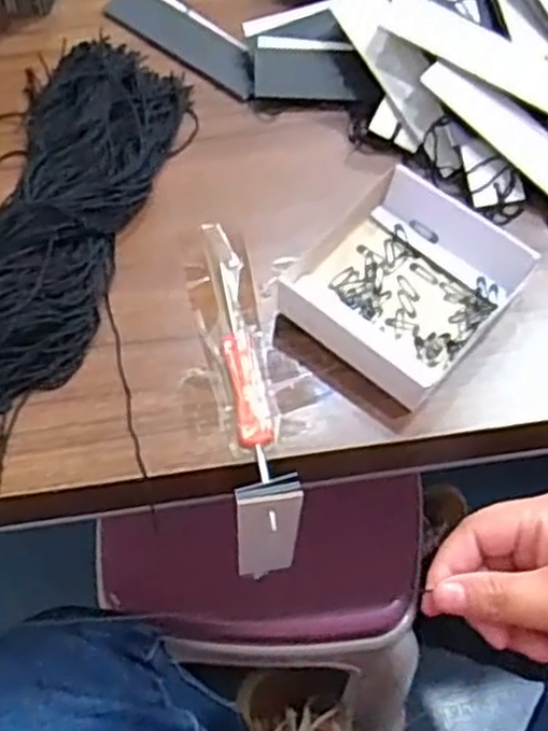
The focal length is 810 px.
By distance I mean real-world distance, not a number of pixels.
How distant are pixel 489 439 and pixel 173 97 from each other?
0.929 feet

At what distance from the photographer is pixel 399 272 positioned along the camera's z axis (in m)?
0.467

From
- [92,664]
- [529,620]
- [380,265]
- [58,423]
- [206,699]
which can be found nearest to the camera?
[529,620]

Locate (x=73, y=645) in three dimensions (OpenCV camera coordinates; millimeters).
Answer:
(-133, 186, 521)

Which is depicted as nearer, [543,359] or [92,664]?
[543,359]

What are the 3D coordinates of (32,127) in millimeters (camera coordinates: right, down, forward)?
(-145, -142, 497)

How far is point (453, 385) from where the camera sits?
434mm

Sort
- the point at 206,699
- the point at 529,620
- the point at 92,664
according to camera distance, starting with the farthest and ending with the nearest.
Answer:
the point at 206,699 > the point at 92,664 > the point at 529,620

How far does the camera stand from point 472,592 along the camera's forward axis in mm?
349

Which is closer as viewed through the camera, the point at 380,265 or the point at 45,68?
the point at 380,265

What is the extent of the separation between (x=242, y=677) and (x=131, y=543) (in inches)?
11.23

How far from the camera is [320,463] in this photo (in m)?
0.418

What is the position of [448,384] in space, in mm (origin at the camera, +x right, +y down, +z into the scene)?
(92, 11, 432)

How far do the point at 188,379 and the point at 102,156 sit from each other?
0.147 meters

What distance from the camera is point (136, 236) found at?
47.5 centimetres

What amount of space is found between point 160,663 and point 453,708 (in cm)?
64.5

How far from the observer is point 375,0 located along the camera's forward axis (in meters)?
0.506

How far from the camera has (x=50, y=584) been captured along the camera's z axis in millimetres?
663

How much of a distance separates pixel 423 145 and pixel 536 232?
84 millimetres

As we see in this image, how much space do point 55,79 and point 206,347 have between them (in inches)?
7.98

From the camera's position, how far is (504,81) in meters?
0.499

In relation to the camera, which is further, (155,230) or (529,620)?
(155,230)

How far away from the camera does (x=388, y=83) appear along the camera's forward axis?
0.508 meters
